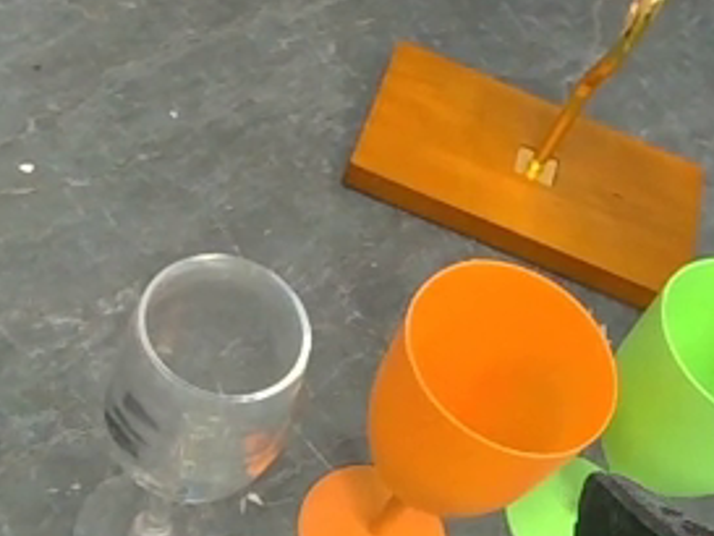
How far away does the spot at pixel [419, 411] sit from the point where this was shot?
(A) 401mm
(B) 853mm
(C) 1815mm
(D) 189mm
(A) 401mm
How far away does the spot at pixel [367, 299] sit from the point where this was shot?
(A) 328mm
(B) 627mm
(B) 627mm
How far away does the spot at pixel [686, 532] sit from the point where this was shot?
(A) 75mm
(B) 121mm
(B) 121mm
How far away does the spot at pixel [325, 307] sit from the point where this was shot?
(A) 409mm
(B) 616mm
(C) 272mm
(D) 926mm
(B) 616mm
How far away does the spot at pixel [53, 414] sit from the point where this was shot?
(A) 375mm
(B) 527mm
(B) 527mm
